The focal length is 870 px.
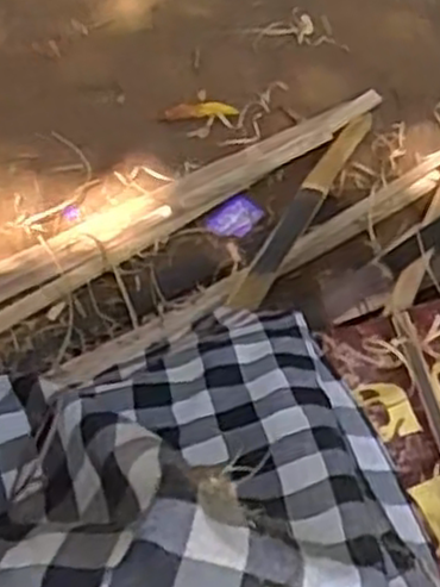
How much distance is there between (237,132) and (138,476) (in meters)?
0.980

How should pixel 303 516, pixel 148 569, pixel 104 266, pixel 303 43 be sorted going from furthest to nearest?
pixel 303 43, pixel 104 266, pixel 303 516, pixel 148 569

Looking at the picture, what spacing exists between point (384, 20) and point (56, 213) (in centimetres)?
68.4

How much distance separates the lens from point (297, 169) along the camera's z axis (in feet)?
4.482

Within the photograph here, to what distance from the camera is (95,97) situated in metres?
1.524

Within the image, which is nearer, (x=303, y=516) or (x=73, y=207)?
(x=303, y=516)

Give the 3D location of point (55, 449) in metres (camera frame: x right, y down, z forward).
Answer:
(-0.115, 0.108, 0.620)

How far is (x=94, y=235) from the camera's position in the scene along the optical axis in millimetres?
1314

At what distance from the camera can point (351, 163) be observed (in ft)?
4.421

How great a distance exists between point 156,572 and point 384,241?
3.147 feet

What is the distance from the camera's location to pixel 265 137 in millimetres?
1396

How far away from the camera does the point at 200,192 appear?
1.347 meters

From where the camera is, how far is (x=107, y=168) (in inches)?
54.84

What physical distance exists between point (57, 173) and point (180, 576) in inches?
41.30

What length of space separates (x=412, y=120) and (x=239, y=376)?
837 millimetres

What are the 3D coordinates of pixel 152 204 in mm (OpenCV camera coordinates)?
(-104, -139, 1340)

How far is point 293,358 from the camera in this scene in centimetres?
69.0

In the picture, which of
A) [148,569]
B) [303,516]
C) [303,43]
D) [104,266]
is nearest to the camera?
[148,569]

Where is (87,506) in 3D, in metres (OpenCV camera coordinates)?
(-0.083, 0.133, 0.562)

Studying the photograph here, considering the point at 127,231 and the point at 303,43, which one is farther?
the point at 303,43

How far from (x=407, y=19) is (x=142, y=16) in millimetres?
492

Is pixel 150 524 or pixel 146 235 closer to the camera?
pixel 150 524

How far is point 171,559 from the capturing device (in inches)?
17.05
